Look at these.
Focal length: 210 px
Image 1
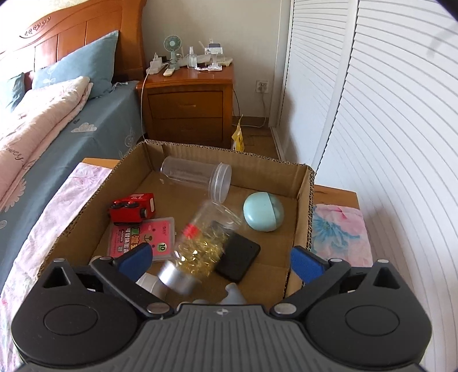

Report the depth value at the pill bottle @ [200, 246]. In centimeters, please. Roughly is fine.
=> ~20 cm.
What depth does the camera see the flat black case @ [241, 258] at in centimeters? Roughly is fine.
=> ~22 cm.
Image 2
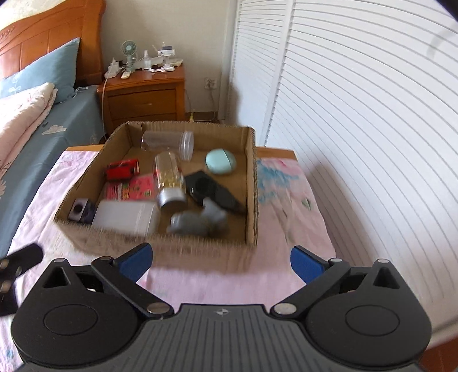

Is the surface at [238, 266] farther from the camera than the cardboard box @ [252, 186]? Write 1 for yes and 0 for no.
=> 0
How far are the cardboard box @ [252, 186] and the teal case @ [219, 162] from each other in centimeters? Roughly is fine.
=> ~10 cm.
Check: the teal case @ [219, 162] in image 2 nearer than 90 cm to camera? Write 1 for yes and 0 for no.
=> 1
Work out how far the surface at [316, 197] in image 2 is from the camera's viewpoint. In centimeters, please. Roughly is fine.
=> ~54 cm.
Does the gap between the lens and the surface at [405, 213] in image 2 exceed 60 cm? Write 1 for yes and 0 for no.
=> 0
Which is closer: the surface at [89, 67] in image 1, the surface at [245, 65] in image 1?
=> The surface at [89, 67] in image 1.
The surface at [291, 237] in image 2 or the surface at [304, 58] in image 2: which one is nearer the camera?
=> The surface at [291, 237] in image 2.
